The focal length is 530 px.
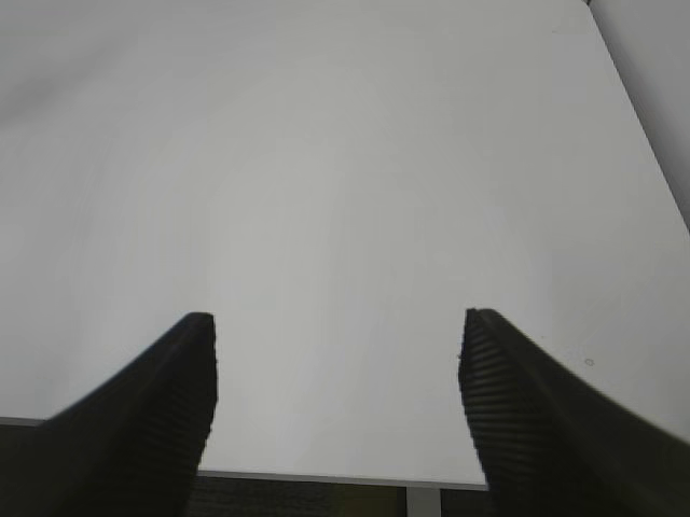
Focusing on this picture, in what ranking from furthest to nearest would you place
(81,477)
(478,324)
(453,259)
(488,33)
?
(488,33)
(453,259)
(478,324)
(81,477)

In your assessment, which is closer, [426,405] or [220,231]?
[426,405]

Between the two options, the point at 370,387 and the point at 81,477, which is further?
the point at 370,387

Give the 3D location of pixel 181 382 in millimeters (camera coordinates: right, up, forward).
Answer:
(-30, -26, 95)

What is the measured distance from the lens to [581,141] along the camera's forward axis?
1.501 ft

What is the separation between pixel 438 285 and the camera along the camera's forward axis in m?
0.370

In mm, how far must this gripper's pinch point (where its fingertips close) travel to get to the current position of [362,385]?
217

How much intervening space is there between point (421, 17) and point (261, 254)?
0.346 meters

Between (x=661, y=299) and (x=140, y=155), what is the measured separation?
0.411 meters

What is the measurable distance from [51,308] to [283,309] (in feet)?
0.511

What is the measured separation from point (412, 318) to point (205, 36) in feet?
1.262

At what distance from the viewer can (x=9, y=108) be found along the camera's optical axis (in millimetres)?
483

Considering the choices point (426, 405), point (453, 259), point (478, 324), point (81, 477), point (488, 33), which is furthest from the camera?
point (488, 33)

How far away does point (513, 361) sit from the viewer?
0.093 metres

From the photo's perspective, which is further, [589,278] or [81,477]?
[589,278]

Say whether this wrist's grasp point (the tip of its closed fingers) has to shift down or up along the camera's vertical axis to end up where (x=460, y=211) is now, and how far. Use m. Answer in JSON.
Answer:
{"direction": "up", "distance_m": 0.047}

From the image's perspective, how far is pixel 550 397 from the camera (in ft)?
0.269

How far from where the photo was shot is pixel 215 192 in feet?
1.390

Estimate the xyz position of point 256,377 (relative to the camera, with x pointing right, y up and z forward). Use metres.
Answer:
(-0.057, -0.086, 0.330)

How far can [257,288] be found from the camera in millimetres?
370

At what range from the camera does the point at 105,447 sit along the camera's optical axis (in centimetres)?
7.0

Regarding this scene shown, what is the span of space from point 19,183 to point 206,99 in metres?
0.170

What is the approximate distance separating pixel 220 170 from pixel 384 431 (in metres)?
0.247

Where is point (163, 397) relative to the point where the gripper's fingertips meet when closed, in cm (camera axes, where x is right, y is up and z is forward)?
(-2.9, -0.1, -3.4)

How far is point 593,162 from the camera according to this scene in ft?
1.448

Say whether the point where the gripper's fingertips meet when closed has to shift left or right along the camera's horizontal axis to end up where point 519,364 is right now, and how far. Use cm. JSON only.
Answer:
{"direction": "right", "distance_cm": 3.1}

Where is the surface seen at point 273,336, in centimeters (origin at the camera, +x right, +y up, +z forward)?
(-4.9, -6.4, 34.7)
